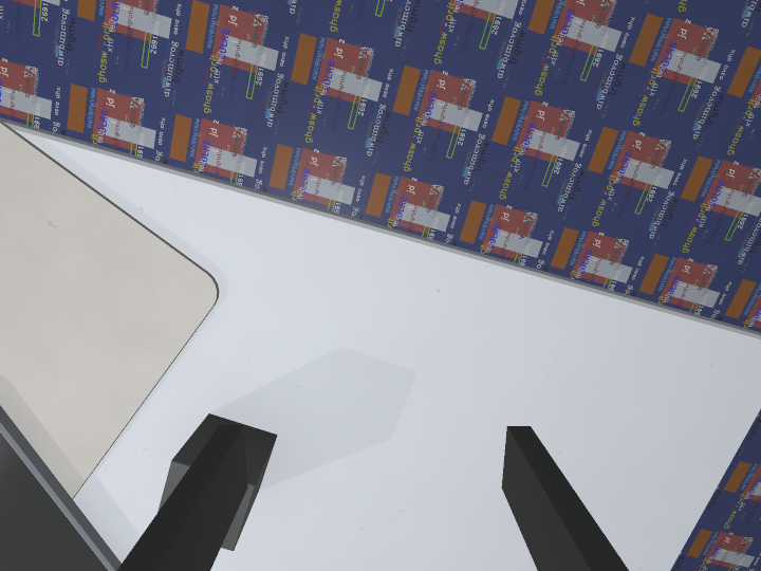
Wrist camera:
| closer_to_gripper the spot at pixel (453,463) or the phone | the spot at pixel (453,463) |
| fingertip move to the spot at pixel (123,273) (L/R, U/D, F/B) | left: 13.2 centimetres, then up: 3.3 centimetres, then forward: 10.3 centimetres |
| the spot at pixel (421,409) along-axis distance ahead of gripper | 10.5 centimetres |
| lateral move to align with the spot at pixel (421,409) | right: 2.6 centimetres |
